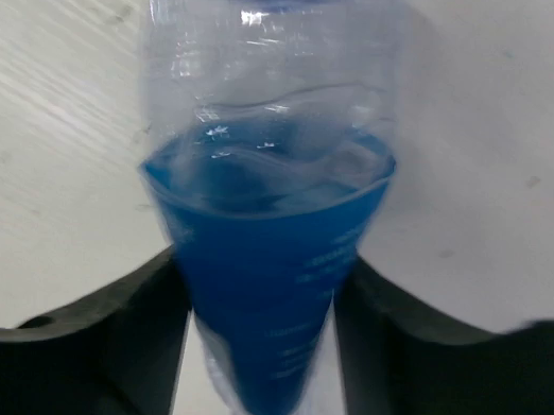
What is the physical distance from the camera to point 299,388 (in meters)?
0.126

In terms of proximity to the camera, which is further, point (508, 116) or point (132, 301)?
point (508, 116)

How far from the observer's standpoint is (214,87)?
0.126 meters

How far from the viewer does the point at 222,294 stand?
0.107m

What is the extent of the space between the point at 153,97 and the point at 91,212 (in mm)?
52

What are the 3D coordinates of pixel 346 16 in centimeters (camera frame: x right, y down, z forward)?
(2.0, -5.6, 11.9)

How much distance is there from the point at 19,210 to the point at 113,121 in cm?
5.4

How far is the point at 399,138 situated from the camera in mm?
139

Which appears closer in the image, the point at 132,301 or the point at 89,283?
the point at 132,301

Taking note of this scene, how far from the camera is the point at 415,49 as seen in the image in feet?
0.408

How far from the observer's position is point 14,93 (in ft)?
0.436

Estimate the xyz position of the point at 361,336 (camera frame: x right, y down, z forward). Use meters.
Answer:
(0.018, 0.028, 0.089)

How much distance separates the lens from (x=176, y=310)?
0.120m

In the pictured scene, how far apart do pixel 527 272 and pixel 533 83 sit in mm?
77

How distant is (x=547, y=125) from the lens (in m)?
0.136

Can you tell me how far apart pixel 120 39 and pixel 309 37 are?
57 mm

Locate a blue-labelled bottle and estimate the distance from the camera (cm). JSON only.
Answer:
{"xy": [266, 261], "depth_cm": 10.1}

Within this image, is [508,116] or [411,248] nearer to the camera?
[508,116]
